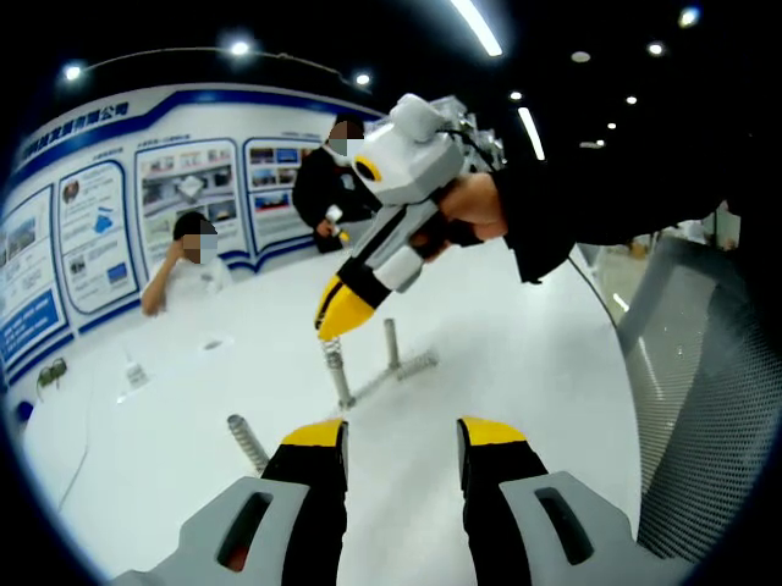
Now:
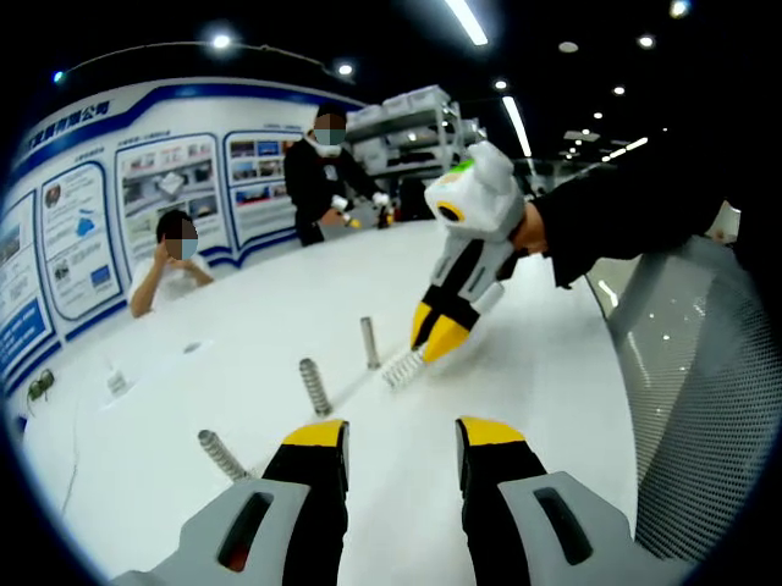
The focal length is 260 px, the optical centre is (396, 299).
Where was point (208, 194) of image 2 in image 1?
[227, 199]
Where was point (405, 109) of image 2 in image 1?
hidden
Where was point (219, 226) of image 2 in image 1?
[237, 230]
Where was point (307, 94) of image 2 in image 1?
[326, 103]
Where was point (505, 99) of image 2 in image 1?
[520, 110]
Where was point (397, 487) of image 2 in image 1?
[411, 477]
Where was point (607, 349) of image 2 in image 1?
[615, 356]
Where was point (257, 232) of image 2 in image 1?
[275, 238]
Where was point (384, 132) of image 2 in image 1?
hidden
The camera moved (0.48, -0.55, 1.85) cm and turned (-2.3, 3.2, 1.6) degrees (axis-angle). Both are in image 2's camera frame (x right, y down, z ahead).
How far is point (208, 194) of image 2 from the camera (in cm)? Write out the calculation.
Same point in image 1: (227, 199)
Lens distortion: too large to triangulate
Depth ≈ 158.2 cm
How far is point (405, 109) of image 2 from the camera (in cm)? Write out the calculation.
Same point in image 1: hidden, so can't triangulate
Depth ≈ 203.5 cm
